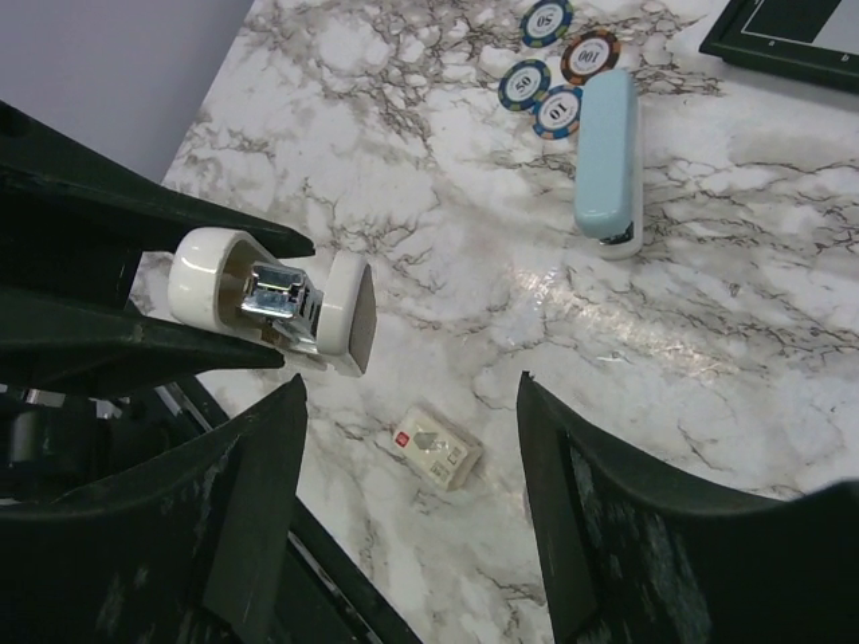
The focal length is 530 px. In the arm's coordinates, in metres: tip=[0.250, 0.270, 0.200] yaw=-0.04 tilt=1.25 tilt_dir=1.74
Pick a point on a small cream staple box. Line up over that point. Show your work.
Small cream staple box: at (443, 452)
Going straight down, the gripper lands at: (596, 445)
Gap right in the picture ≈ -0.091 m
Gap up in the picture ≈ 0.000 m
Picture right, in the arm's axes = (cos(yaw), sin(yaw)) = (cos(-0.04), sin(-0.04)) = (0.999, -0.040)
Picture up, in the arm's axes = (-sin(yaw), cos(yaw)) = (0.040, 0.999)
Move = gap right × picture right + gap up × picture up = -0.091 × (0.999, -0.040) + 0.000 × (0.040, 0.999) = (-0.091, 0.004) m
Goal = tip + move = (0.250, 0.270) + (-0.091, 0.004) = (0.159, 0.274) m
Length of the move = √((-0.091)² + 0.004²) = 0.091 m
Lined up before the move (within 0.02 m)? 0.091 ≥ 0.02, so no
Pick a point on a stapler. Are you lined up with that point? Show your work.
Stapler: at (610, 200)
Going straight down, the gripper lands at: (596, 445)
Gap right in the picture ≈ 0.035 m
Gap up in the picture ≈ 0.119 m
Picture right, in the arm's axes = (cos(yaw), sin(yaw)) = (cos(-0.04), sin(-0.04)) = (0.999, -0.040)
Picture up, in the arm's axes = (-sin(yaw), cos(yaw)) = (0.040, 0.999)
Move = gap right × picture right + gap up × picture up = 0.035 × (0.999, -0.040) + 0.119 × (0.040, 0.999) = (0.040, 0.117) m
Goal = tip + move = (0.250, 0.270) + (0.040, 0.117) = (0.290, 0.387) m
Length of the move = √(0.040² + 0.117²) = 0.124 m
Lined up (within 0.02 m)? 0.124 ≥ 0.02, so no
